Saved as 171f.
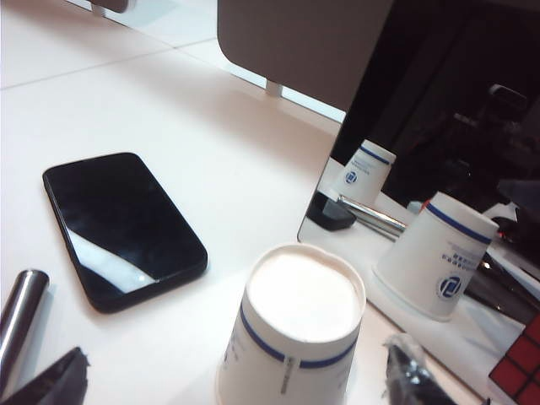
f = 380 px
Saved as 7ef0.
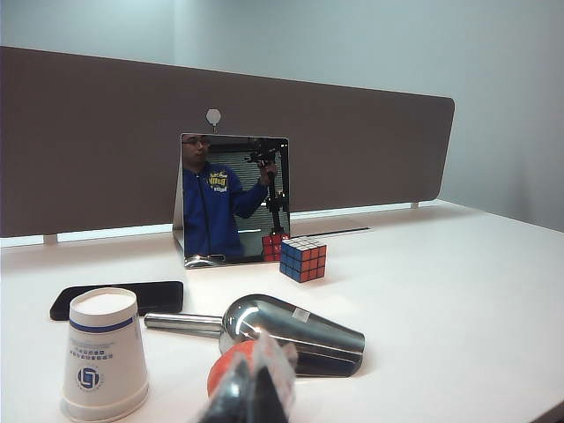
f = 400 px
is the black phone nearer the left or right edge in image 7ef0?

Left

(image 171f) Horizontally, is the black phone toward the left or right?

Left

